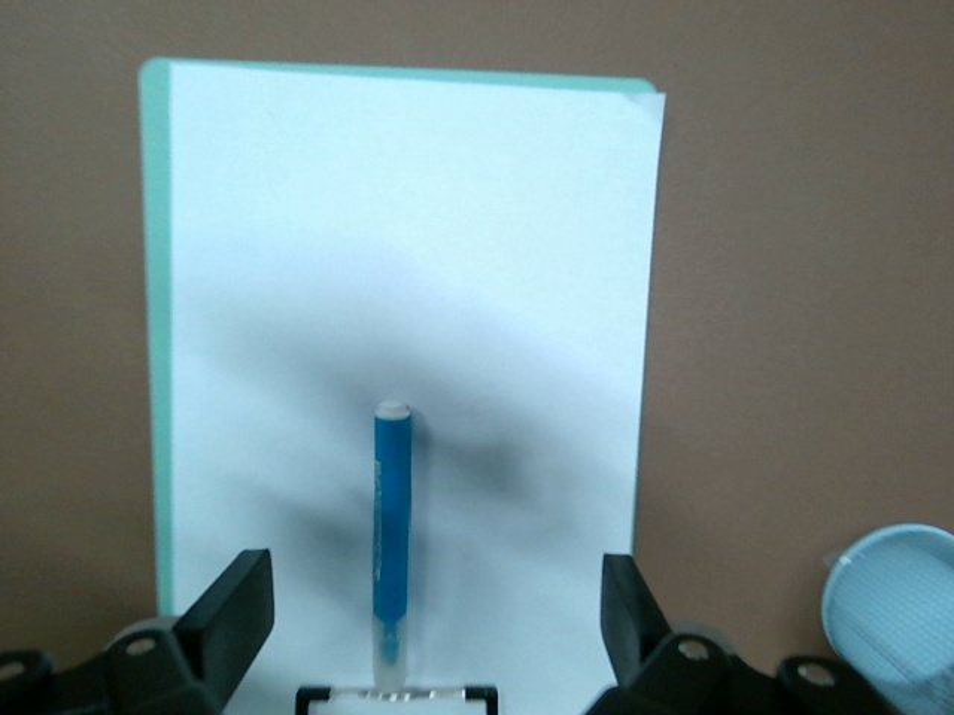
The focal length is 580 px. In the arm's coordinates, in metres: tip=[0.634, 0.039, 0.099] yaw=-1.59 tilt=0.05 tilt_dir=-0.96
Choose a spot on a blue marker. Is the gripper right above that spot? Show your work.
Blue marker: pixel (392, 416)
Spot straight below the gripper: (445, 471)
Offset right in the picture ~ -0.022 m
Offset up in the picture ~ 0.028 m
Picture right, in the arm's axes = (cos(yaw), sin(yaw)) = (cos(-1.59), sin(-1.59)) = (-0.019, -1.000)
Picture up, in the arm's axes = (-sin(yaw), cos(yaw)) = (1.000, -0.019)
Move = offset right * picture right + offset up * picture up = -0.022 * (-0.019, -1.000) + 0.028 * (1.000, -0.019) = (0.028, 0.021) m
New position = tip + move = (0.634, 0.039) + (0.028, 0.021) = (0.662, 0.060) m
Distance to move = sqrt(0.028**2 + 0.021**2) = 0.035 m
Lined up (within 0.02 m)? 0.035 >= 0.02, so no
